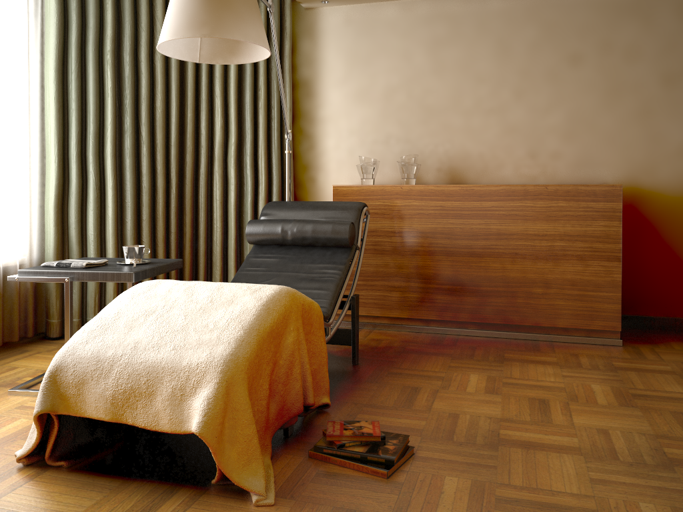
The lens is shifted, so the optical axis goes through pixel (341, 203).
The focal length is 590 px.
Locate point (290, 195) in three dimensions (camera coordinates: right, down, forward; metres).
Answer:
(-0.30, -0.05, 3.52)

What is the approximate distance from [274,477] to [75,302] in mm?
2124

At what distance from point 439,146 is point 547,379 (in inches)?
69.5

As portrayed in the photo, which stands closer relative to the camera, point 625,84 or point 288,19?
point 625,84

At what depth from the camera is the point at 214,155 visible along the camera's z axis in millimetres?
3835

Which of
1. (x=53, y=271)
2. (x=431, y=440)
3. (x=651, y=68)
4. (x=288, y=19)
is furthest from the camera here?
(x=288, y=19)

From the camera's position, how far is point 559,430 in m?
2.09

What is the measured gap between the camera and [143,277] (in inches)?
97.3

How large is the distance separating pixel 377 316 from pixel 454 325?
0.48m

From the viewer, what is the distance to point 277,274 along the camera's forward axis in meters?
2.88

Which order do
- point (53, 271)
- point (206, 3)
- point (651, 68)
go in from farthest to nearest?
point (651, 68)
point (53, 271)
point (206, 3)

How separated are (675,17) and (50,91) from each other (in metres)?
3.70

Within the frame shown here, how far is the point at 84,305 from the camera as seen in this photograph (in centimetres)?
346

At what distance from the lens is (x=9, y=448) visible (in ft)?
6.34

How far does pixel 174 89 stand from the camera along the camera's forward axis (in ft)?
12.0

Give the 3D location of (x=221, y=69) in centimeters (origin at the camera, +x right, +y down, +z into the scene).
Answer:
(-77, -86, 380)

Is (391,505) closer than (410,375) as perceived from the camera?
Yes

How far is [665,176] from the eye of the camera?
11.7 ft

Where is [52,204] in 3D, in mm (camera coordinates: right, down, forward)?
(-1636, 8, 3333)

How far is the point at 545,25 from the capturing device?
12.3 feet

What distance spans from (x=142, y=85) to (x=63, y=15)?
558 millimetres

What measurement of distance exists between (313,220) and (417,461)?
1412mm

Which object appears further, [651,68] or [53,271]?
[651,68]
